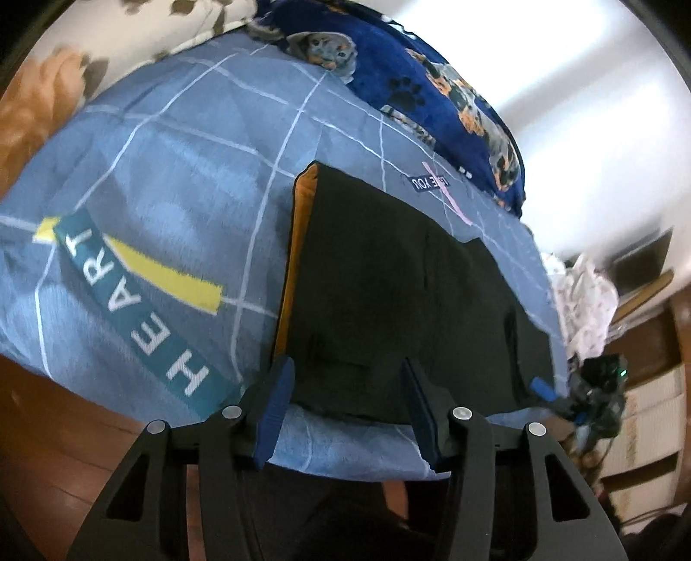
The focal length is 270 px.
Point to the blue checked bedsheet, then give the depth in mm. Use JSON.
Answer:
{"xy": [173, 181], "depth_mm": 143}

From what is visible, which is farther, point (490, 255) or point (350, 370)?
point (490, 255)

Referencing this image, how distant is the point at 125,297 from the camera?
0.10 metres

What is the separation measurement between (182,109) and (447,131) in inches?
18.06

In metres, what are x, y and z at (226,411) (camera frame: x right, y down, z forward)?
(-0.037, 0.038, 0.071)

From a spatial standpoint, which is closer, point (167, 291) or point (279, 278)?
point (167, 291)

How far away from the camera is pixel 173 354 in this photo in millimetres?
100

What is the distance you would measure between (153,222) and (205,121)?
0.380ft

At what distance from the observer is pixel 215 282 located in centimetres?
14.2

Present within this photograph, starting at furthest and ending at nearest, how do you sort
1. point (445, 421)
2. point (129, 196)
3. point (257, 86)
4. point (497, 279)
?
point (497, 279) > point (257, 86) > point (129, 196) > point (445, 421)

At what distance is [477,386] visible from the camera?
24.4cm

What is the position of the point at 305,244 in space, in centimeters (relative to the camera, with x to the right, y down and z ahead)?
(-2.3, -2.6, 14.8)

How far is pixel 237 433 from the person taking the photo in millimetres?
64

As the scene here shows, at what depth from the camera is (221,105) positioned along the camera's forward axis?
0.624ft

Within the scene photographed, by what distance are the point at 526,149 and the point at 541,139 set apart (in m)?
0.07

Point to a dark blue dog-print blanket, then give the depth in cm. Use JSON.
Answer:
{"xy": [432, 99], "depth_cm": 37.9}

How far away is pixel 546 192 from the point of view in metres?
0.74

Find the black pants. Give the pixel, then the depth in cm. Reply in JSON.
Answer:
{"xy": [389, 294], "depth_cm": 17.8}

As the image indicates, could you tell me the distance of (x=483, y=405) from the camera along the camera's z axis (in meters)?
0.24

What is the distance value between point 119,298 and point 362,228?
0.15m
